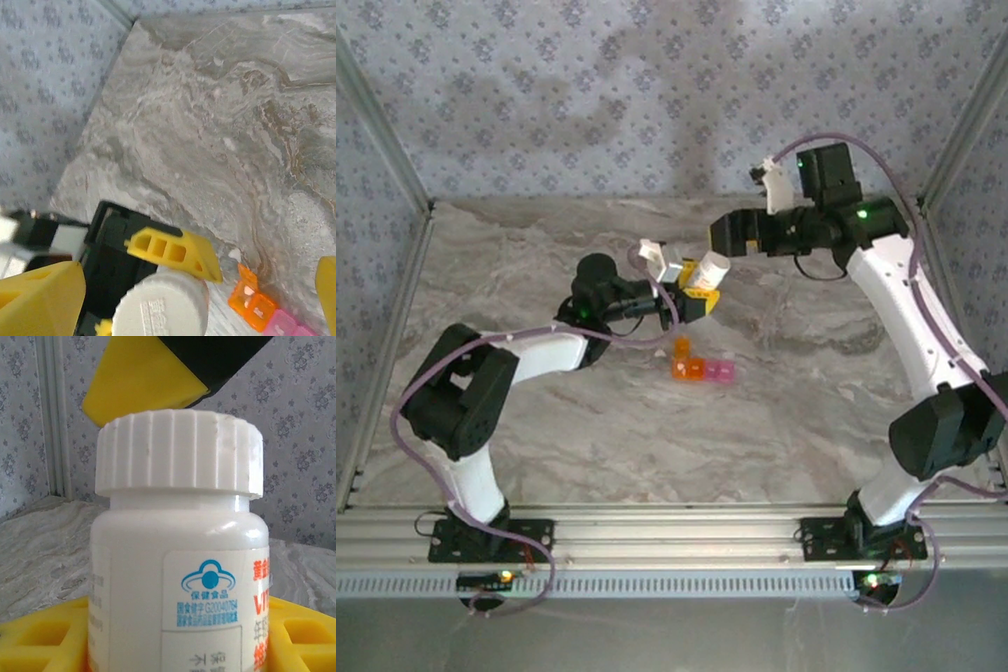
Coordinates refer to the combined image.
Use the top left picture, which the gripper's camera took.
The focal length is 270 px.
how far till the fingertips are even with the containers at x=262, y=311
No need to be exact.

6 inches

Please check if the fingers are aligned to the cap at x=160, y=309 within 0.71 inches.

no

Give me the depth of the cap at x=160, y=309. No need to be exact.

5 inches

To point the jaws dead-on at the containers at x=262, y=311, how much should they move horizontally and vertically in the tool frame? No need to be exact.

right: 3 inches, down: 9 inches

